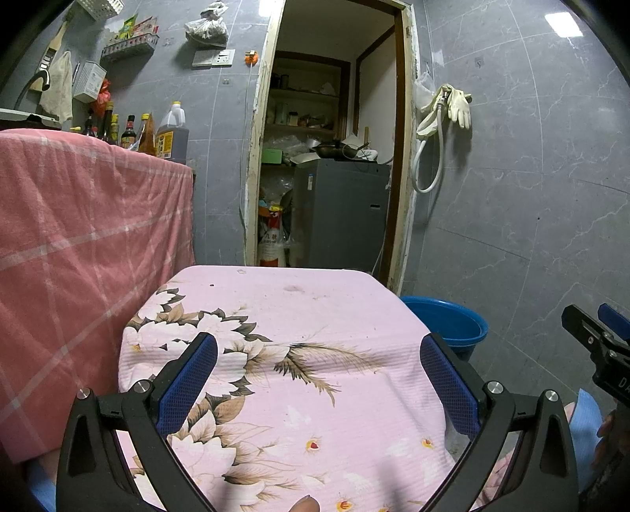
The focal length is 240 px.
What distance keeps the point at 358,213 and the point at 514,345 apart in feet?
3.673

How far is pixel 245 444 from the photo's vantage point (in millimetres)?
150

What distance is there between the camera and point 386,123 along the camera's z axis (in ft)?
4.756

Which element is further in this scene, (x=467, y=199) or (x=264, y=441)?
(x=467, y=199)

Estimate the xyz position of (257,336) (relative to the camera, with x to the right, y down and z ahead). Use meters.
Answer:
(-0.074, 0.089, 0.290)

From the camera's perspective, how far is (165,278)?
19.14 inches

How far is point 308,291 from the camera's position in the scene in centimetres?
45.0

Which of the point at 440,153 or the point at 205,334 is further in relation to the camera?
the point at 440,153

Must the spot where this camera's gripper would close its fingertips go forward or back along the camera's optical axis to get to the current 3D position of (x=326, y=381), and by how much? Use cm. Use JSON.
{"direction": "forward", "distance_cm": 11.1}

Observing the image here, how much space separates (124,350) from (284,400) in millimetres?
214

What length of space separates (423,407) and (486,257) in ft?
2.561

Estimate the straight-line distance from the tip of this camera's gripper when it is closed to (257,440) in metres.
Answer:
0.123

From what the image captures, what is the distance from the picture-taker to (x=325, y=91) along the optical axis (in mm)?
1891

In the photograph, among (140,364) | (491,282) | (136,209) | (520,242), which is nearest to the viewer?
(140,364)

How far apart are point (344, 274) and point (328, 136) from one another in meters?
1.982

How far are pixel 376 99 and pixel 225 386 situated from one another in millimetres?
2026

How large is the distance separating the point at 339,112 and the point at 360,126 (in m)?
0.327

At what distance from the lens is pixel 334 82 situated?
6.247ft

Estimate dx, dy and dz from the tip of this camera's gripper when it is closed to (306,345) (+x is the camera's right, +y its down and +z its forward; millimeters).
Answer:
(-11, 60, 146)

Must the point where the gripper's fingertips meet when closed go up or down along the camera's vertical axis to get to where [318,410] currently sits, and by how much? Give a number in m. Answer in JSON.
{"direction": "down", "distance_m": 0.101}

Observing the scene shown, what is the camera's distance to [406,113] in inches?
37.96

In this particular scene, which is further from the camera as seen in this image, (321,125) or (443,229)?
(321,125)

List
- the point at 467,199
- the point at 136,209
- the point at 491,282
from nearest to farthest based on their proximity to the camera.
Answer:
the point at 136,209 → the point at 491,282 → the point at 467,199

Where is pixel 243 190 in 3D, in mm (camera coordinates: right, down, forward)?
(-280, -291, 873)

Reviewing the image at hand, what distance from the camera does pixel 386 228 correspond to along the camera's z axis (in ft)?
4.062

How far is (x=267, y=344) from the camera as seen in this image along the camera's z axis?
271mm

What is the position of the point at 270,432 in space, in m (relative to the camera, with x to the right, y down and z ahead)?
(-0.039, 0.142, 0.168)
